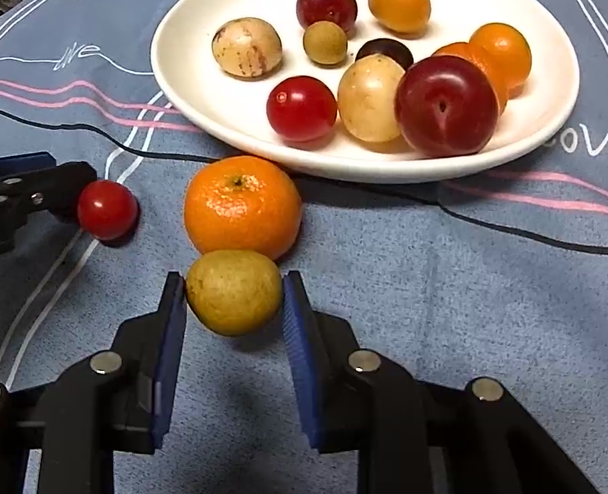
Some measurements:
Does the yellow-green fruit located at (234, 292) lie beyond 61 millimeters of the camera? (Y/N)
Y.
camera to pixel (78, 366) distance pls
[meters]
Depth: 0.074 meters.
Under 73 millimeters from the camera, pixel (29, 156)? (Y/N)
N.
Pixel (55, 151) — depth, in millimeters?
Approximately 215 millimeters.
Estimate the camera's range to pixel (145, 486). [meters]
0.118 meters, roughly.
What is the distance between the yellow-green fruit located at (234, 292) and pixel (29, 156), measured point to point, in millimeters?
Just about 144 millimeters.
